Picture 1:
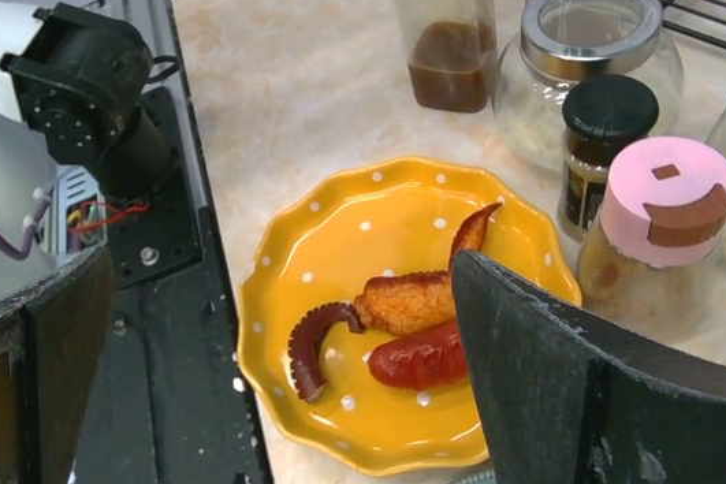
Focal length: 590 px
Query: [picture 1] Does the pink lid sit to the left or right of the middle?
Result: right
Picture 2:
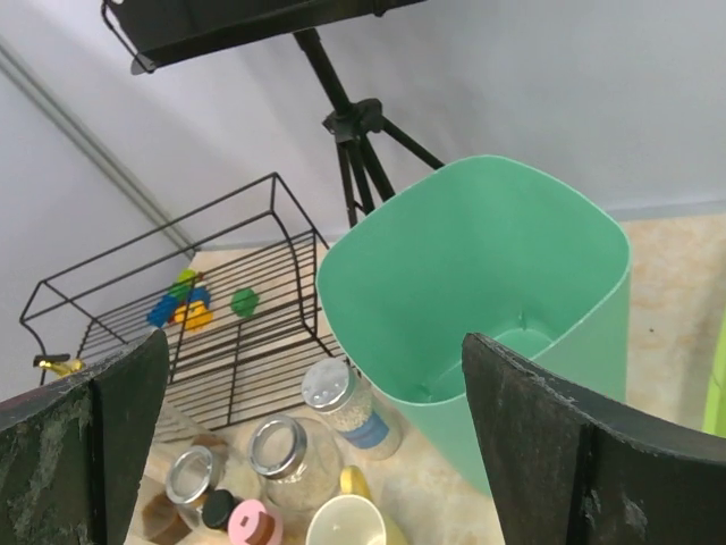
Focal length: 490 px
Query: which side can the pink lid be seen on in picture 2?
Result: left
